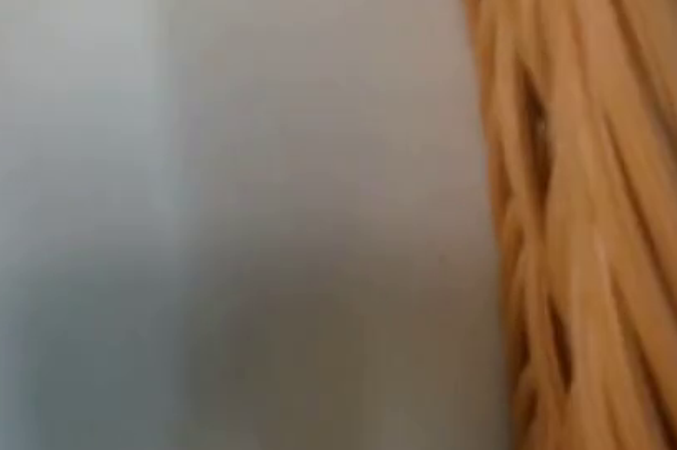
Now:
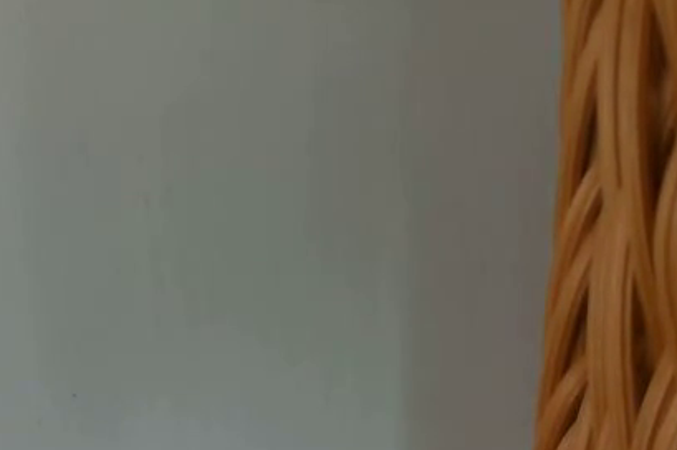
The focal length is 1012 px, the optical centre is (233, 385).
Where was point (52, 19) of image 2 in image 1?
out of view
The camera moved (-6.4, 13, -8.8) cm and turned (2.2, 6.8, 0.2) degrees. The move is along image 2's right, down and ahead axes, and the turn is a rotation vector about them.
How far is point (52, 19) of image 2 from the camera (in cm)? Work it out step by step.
In image 1: out of view, so can't triangulate
Estimated depth ≈ 19.9 cm
